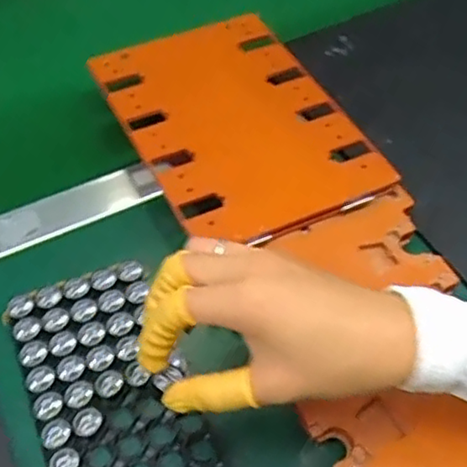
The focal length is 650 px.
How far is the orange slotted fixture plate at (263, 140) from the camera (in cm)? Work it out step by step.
Opposite edges: (184, 31), (301, 225)
Physical size ≈ 18.0 cm
Size in the image = sqrt((301 - 184)^2 + (225 - 31)^2) = 227 px
Distance = focal length * physical size / size in the image = 650 * 18.0 / 227 = 51.5 cm
